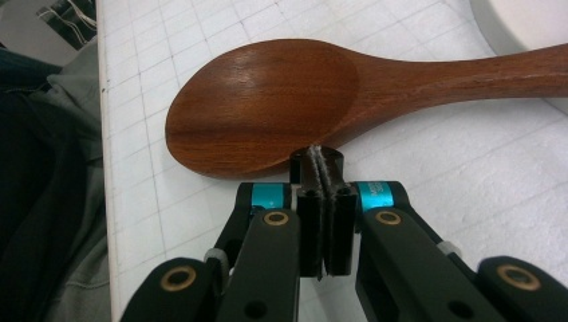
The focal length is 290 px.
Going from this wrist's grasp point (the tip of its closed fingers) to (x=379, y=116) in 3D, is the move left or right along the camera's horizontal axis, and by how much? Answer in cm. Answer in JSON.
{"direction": "right", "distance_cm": 2.5}

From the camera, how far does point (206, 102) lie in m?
0.13

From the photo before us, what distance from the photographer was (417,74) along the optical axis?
0.338ft

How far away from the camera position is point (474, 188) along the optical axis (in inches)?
4.03

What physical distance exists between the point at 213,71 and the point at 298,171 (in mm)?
76

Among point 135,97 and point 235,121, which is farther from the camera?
point 135,97

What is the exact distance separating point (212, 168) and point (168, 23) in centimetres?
13.5

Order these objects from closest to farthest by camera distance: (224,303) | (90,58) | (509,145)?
(224,303) → (509,145) → (90,58)

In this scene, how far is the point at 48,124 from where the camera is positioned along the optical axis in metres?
0.27

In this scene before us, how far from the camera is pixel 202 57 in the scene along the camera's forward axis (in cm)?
17.3

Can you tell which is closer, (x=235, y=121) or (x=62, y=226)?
(x=235, y=121)

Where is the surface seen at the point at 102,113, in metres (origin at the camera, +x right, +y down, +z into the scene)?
(-0.111, -0.029, 0.176)

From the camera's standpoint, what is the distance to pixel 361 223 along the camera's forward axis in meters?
0.07

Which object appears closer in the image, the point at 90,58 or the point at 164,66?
the point at 164,66

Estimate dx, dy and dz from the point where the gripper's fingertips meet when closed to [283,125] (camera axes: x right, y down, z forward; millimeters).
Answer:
(-9, -20, 3)

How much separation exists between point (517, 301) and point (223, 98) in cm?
11.9

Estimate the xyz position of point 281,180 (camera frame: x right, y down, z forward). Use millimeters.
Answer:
(-1, 8, 112)

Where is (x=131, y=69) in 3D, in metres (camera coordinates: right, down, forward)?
(-0.098, -0.059, 0.187)

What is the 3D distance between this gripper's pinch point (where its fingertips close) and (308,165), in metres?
0.03

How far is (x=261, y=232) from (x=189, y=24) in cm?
17.6

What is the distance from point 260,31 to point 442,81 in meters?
0.11

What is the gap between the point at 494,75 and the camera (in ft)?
0.31

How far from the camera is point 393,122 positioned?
0.12m

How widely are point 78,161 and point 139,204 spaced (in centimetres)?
15.5

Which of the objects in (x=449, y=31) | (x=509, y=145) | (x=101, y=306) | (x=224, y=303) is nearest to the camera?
(x=224, y=303)

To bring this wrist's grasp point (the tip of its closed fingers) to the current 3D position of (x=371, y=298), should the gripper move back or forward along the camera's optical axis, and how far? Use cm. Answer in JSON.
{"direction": "back", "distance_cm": 4.6}

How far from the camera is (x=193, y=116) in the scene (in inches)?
5.23
